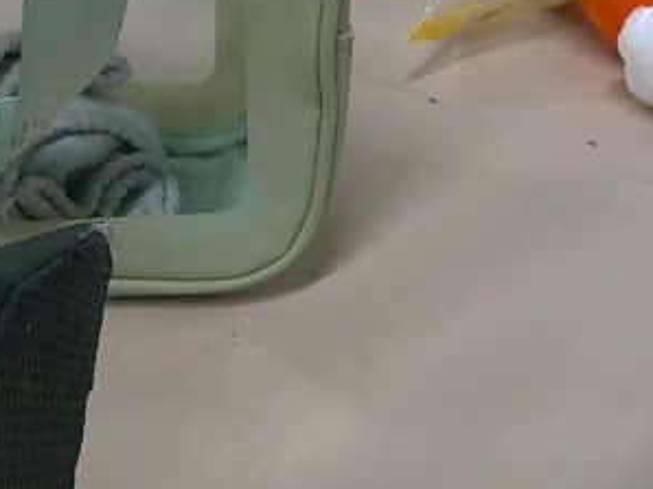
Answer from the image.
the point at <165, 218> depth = 23.3 centimetres.
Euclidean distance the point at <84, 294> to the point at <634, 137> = 29.4 centimetres.
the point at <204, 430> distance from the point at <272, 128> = 7.7 centimetres.
